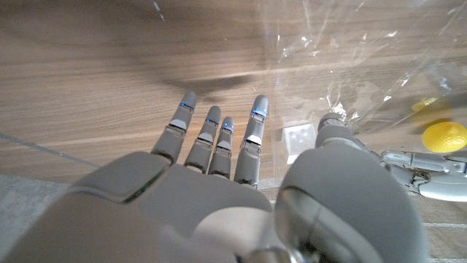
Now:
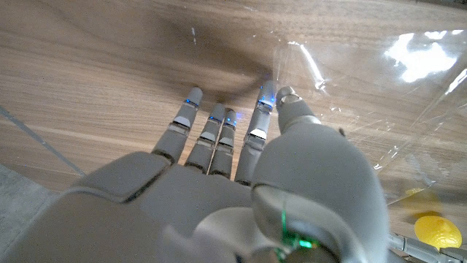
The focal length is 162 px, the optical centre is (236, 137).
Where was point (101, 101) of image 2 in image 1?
[93, 106]
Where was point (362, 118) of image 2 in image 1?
[364, 50]
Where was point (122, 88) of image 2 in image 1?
[107, 89]
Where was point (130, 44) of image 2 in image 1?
[96, 41]
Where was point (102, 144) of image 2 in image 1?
[112, 142]
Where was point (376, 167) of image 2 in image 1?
[382, 94]
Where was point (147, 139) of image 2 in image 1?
[151, 128]
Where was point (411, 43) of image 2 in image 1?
out of view
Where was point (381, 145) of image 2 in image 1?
[387, 71]
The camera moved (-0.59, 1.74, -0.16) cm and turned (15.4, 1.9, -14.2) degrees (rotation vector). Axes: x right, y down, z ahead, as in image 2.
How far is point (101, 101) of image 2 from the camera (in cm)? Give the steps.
Match in image 1: (93, 106)
Lens distortion: small
Corrected for the turn = (93, 106) rotated by (-15.4, -1.9, 14.2) degrees = (96, 115)
Shift in y = 115 - 101 = 14 px
Pixels from centre = 115 - 137 = -22 px
Depth = (focal length · move down - pixels from centre · move ahead) / shift = (162 · 1.74 - (-22) · (-0.16)) / 14 = (281.88 - 3.52) / 14 = 278.36 / 14 = 19.9 cm
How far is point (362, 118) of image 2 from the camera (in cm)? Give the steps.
Match in image 1: (364, 50)
Lens distortion: small, but non-square pixels can throw off triangulation
Estimated depth ≈ 18.2 cm
